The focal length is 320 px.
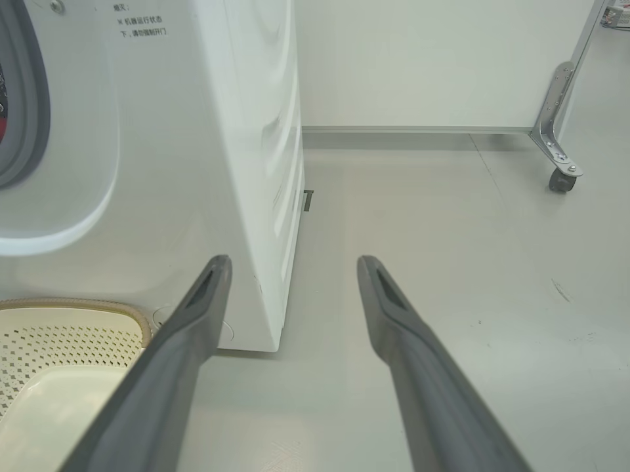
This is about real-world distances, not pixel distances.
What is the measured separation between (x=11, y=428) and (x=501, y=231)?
823mm

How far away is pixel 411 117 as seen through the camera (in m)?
0.782

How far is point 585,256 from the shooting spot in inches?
23.01

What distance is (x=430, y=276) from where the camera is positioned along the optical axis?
55.5cm

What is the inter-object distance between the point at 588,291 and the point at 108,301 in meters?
0.690

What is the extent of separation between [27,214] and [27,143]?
0.097 m

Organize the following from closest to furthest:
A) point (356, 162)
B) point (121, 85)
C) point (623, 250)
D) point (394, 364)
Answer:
1. point (394, 364)
2. point (121, 85)
3. point (623, 250)
4. point (356, 162)

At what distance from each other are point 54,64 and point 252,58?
143 mm

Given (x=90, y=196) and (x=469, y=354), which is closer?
(x=90, y=196)

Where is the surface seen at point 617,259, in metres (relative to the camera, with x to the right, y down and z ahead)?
(0.510, 0.039, 0.579)

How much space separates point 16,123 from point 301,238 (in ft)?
1.511

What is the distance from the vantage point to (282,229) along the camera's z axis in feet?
1.415

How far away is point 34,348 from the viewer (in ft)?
1.275

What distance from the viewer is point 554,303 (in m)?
0.516

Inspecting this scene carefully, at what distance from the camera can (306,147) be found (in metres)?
0.871

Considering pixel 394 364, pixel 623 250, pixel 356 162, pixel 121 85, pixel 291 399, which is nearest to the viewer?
pixel 394 364

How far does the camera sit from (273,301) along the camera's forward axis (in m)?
0.385

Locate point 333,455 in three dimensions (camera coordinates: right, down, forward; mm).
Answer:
(20, 246, 362)

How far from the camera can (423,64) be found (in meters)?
0.692

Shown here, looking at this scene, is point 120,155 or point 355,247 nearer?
point 120,155

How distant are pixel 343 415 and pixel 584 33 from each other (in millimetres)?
804

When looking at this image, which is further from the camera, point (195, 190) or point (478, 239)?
point (478, 239)

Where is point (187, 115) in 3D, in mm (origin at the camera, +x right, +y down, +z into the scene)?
(-81, -77, 198)
